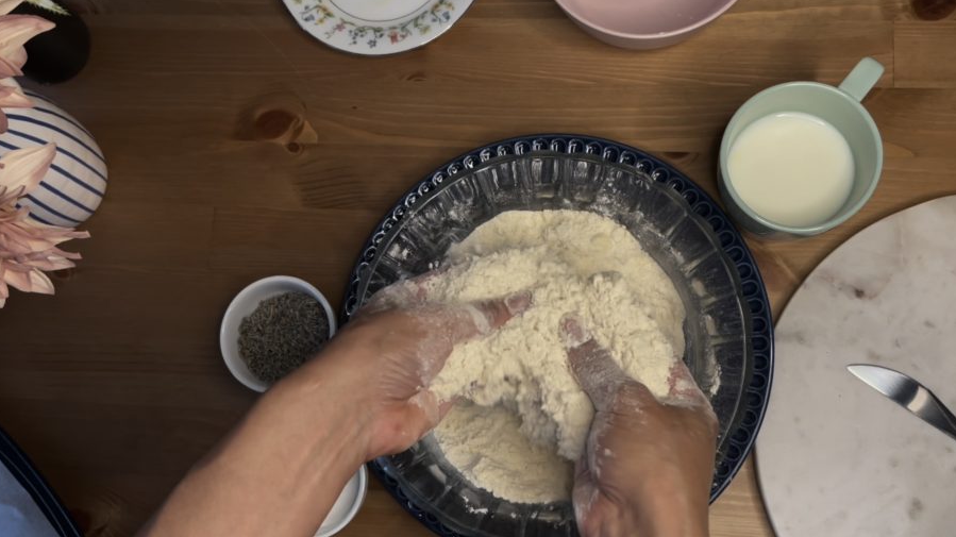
Measured in 3D, the distance from the small white ceramic bowl @ (250, 307) to the bowl rim @ (692, 201) is 31 centimeters.
A straight line from the blue and white striped vase @ (66, 168) to the mint green mug @ (834, 116) would be 51 centimeters long.
Measured from the camera, the small white ceramic bowl @ (250, 307) is 63 centimeters away.
The straight-line distance between pixel (649, 82) and pixel (97, 39) is 42 centimeters.
